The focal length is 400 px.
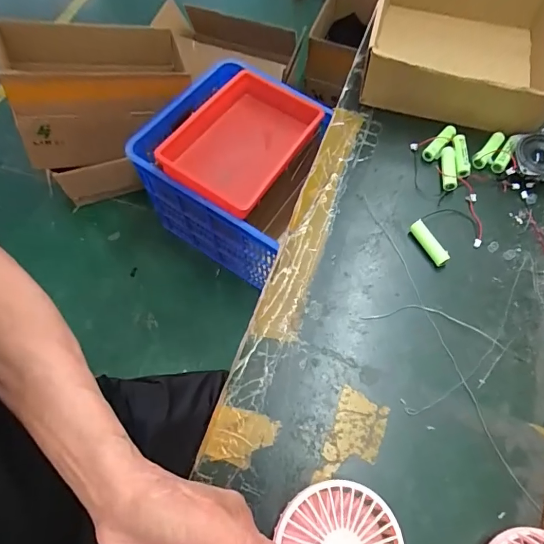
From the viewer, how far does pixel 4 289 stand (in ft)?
1.025

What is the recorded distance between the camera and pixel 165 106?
1.038 meters

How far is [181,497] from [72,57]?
1166 millimetres

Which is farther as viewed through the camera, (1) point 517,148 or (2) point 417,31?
(2) point 417,31

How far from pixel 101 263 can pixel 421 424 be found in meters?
1.121

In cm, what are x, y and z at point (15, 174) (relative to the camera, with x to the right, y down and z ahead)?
(-74.4, -27.9, 124.8)

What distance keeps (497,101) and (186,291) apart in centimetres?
89.2

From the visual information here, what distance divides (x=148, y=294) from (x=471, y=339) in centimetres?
92.6

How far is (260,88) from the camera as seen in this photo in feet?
3.477

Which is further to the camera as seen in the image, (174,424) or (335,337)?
(174,424)

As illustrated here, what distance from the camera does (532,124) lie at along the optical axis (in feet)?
1.396

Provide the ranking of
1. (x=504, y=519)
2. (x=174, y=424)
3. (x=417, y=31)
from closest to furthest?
(x=504, y=519) < (x=174, y=424) < (x=417, y=31)

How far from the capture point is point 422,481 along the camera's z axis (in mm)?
307

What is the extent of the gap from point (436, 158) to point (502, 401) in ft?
0.857

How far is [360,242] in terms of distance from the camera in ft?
1.318

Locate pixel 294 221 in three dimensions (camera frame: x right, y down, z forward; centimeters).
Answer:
(2.5, -5.1, 41.5)

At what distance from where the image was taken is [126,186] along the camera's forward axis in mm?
1205

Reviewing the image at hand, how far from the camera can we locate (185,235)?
116.6cm

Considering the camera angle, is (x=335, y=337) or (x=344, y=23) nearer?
(x=335, y=337)

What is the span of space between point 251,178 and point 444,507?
0.936 meters

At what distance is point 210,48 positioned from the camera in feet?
3.983

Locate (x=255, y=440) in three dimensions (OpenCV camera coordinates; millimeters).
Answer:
(-13, 142, 326)

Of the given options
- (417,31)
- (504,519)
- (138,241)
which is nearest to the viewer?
(504,519)
